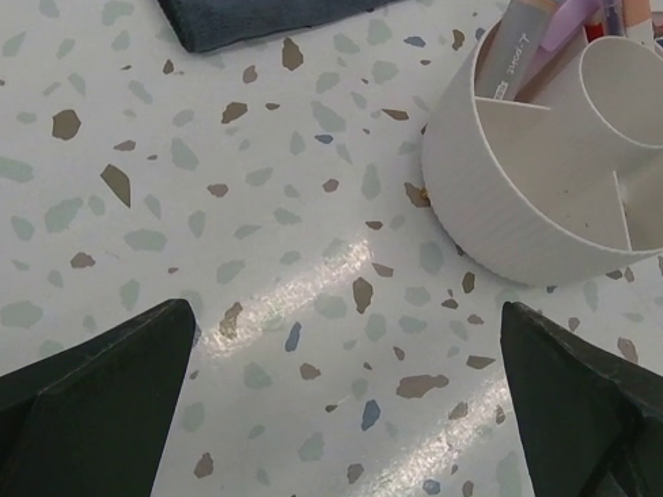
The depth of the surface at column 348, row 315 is 297 millimeters.
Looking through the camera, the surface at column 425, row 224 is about 325 millimeters away.
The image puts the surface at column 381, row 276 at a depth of 308 millimeters.
